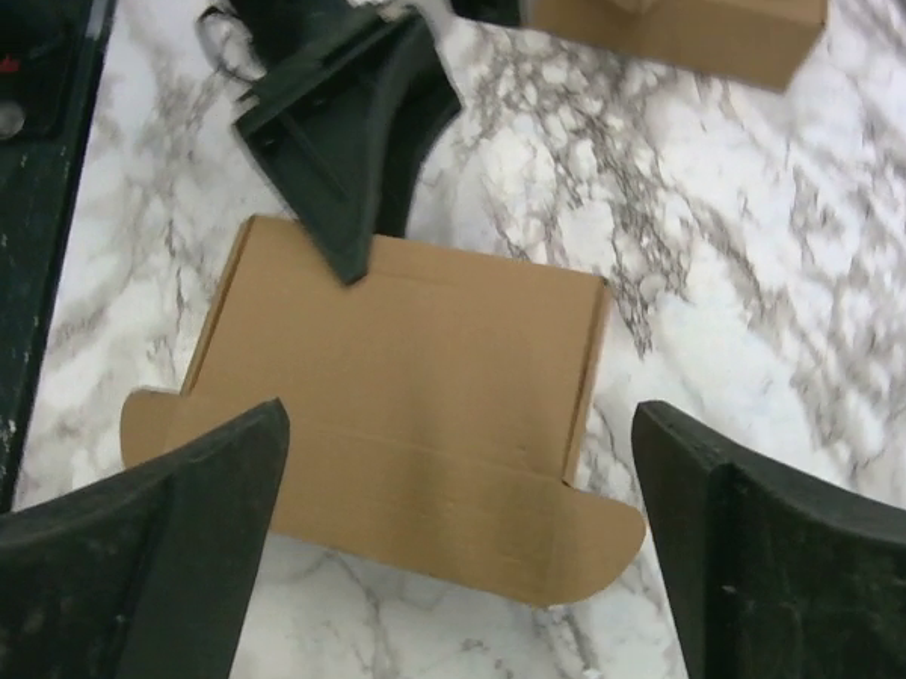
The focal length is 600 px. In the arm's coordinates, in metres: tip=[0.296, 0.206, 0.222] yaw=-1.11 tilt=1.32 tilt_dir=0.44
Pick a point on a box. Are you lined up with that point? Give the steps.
Box: at (434, 382)
Where the gripper would land, going straight down: (442, 493)
Offset right in the picture: about -0.005 m
Offset up in the picture: about 0.046 m
Picture right, in the arm's axes = (cos(yaw), sin(yaw)) = (cos(-1.11), sin(-1.11)) = (0.445, -0.896)
Picture up, in the arm's axes = (-sin(yaw), cos(yaw)) = (0.896, 0.445)
Move = offset right * picture right + offset up * picture up = -0.005 * (0.445, -0.896) + 0.046 * (0.896, 0.445) = (0.039, 0.025) m
New position = tip + move = (0.296, 0.206) + (0.039, 0.025) = (0.335, 0.231) m
Length of the move = sqrt(0.039^2 + 0.025^2) = 0.046 m
Lined up (within 0.02 m)? 0.046 >= 0.02, so no
